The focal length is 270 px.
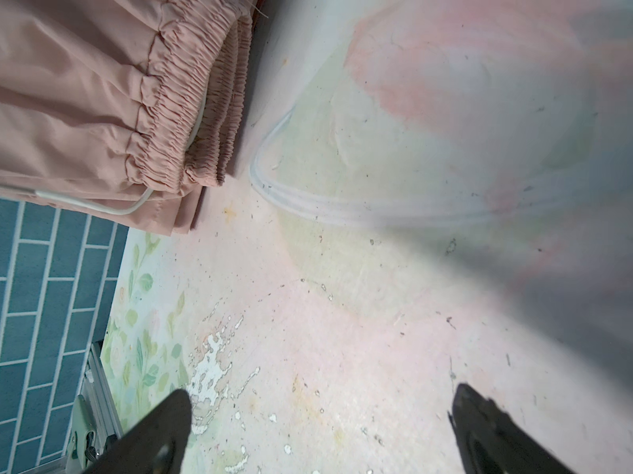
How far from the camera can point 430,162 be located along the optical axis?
0.157 meters

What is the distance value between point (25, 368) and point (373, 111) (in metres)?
0.700

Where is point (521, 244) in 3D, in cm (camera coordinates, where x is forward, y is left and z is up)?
(12.6, -9.7, -0.3)

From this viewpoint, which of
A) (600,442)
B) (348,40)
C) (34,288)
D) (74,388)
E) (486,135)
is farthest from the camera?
(74,388)

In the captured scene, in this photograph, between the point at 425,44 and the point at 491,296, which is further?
the point at 425,44

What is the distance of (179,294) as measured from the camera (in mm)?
328

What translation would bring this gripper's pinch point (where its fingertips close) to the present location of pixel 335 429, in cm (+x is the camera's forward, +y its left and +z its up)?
(8.3, -1.3, -6.8)

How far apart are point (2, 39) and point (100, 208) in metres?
0.124

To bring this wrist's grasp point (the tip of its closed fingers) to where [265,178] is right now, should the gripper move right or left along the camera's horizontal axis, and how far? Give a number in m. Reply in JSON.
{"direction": "left", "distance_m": 0.046}

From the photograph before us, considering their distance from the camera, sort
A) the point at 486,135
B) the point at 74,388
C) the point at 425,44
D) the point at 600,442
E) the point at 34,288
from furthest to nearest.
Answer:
the point at 74,388 > the point at 34,288 > the point at 425,44 > the point at 486,135 > the point at 600,442

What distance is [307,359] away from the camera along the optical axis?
0.644ft

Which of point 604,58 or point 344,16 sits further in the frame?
point 344,16

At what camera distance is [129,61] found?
0.221m

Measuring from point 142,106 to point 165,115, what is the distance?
2.2 cm

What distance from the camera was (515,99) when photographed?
5.30 inches

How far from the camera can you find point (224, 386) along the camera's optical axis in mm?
254

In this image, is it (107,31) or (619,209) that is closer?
(619,209)

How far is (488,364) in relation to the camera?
12.8 centimetres

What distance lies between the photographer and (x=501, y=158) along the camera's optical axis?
0.444ft

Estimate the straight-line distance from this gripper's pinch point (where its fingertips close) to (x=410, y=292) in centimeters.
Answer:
8.7

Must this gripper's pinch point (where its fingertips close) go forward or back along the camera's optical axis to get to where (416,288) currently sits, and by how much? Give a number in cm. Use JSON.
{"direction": "forward", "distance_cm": 6.1}

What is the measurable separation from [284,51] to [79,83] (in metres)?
0.169

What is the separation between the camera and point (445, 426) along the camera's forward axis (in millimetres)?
136

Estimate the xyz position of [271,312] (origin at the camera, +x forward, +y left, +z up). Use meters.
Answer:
(0.226, 0.038, -0.061)

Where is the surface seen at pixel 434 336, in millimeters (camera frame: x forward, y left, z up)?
(144, -65, -51)

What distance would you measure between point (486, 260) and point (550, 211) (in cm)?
3.2
